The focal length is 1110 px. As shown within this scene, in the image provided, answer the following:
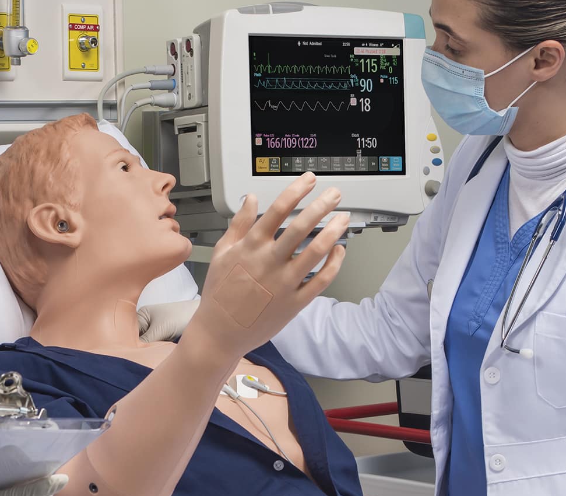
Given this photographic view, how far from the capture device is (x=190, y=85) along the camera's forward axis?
230 cm

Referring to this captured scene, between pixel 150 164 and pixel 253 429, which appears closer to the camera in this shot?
pixel 253 429

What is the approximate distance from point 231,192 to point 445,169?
519 millimetres

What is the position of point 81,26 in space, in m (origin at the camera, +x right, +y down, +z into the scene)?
(-0.43, -0.47, 2.39)

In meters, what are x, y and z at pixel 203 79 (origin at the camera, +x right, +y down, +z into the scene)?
(-0.16, -0.34, 2.28)

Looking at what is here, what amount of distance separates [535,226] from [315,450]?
497 millimetres

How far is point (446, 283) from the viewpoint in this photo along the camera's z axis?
73.2 inches

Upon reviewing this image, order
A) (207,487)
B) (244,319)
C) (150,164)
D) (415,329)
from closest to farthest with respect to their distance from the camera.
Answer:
(244,319)
(207,487)
(415,329)
(150,164)

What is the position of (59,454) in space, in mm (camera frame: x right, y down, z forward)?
(-226, 208, 1095)

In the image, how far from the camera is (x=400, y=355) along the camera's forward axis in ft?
6.95

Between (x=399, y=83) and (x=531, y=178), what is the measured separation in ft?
2.12

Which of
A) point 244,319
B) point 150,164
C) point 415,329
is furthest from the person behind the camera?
point 150,164

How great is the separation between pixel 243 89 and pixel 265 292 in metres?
1.15

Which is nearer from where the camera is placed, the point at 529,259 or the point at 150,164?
the point at 529,259

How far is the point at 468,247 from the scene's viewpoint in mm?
1867

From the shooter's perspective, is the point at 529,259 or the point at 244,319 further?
the point at 529,259

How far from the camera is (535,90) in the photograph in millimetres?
1778

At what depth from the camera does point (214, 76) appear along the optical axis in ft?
7.30

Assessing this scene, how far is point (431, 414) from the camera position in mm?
1960

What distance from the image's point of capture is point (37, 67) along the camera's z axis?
2.36 metres

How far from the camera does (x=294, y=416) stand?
176 cm

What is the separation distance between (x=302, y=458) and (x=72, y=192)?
0.56 m

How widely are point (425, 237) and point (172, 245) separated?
0.52m
